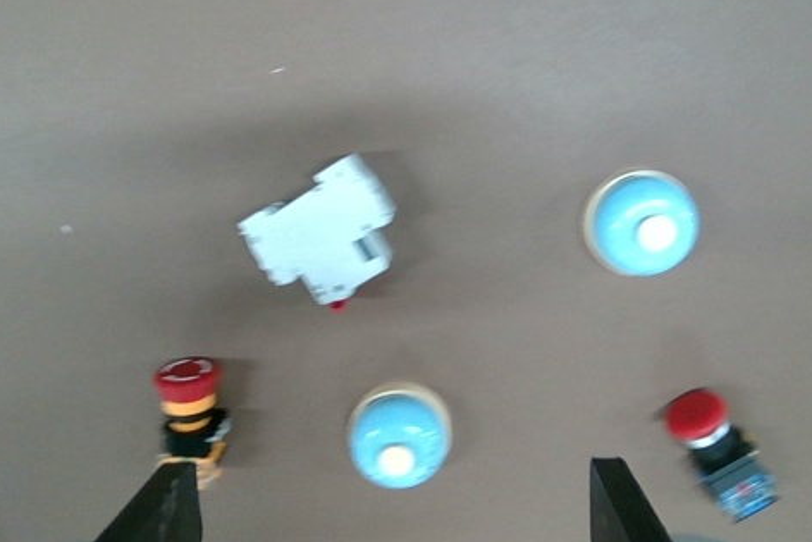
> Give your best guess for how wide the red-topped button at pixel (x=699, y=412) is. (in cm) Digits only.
3.7
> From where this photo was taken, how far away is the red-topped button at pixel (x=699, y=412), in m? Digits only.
0.408
